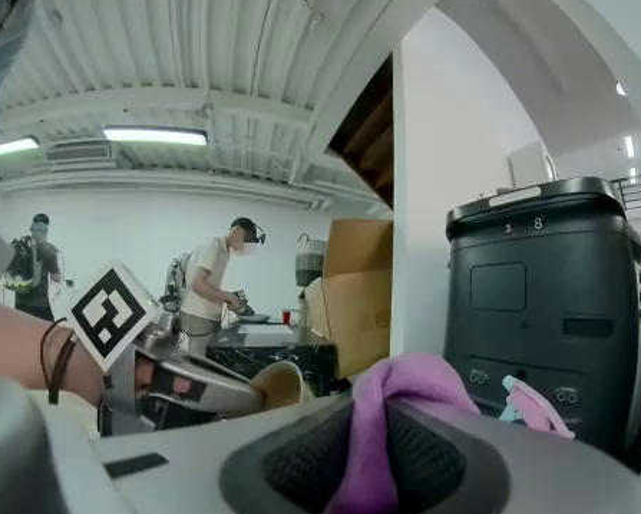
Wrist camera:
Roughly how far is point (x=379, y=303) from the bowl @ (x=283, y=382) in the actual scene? approx. 33.2 in
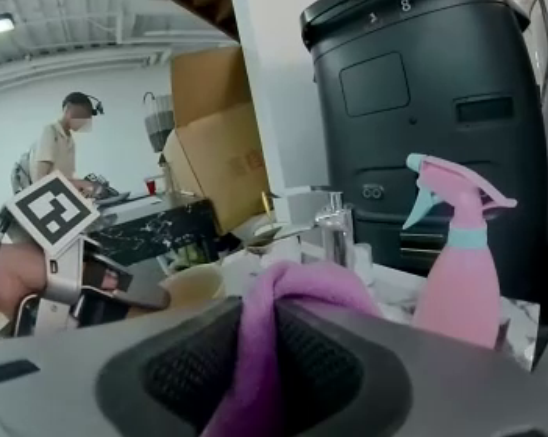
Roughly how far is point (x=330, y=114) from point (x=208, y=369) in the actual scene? approx. 24.7 in
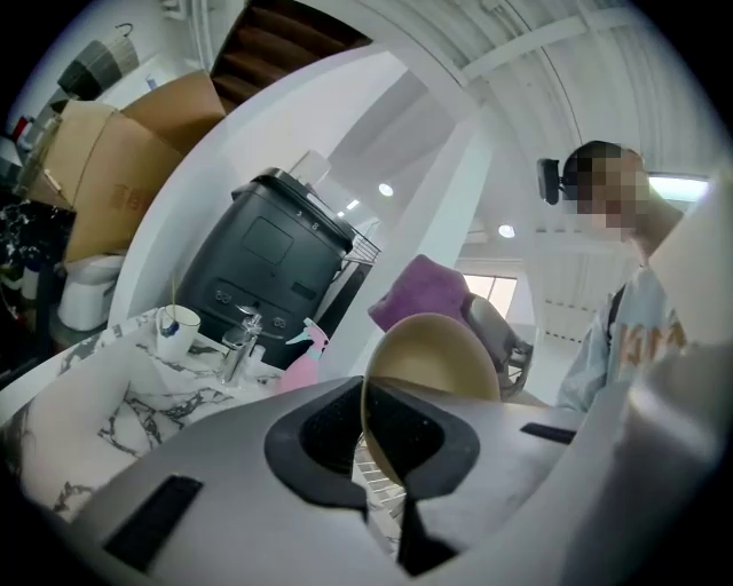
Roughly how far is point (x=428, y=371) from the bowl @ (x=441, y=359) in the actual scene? approx. 0.6 in
